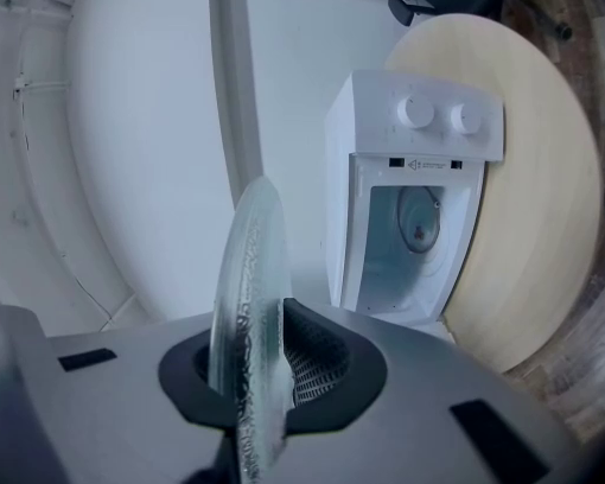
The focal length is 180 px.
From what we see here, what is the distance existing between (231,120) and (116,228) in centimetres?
139.5

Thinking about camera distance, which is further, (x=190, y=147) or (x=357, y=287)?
(x=190, y=147)

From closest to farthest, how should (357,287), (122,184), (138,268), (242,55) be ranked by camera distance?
(357,287)
(242,55)
(122,184)
(138,268)

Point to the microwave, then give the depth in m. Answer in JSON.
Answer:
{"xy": [413, 190], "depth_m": 0.407}

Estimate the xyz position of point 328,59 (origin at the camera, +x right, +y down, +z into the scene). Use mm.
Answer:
(150, -864, 606)

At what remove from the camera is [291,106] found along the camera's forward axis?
750mm

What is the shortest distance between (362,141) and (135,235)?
1.706 metres

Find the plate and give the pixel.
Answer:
(249, 295)

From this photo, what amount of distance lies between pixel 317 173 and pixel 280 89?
0.491 meters

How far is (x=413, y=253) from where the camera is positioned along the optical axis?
44.0cm

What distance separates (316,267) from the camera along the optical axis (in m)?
1.337

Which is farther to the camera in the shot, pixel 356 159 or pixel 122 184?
pixel 122 184

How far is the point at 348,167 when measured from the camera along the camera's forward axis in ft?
0.724

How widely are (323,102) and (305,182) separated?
17.24 inches

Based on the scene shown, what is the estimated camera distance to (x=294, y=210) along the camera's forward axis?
1089 mm

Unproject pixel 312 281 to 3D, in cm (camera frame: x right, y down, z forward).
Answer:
(8.1, 31.5, 142.0)

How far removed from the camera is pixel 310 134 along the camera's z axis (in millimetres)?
833

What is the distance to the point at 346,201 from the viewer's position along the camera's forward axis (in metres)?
0.243

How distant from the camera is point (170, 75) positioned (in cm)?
52.7
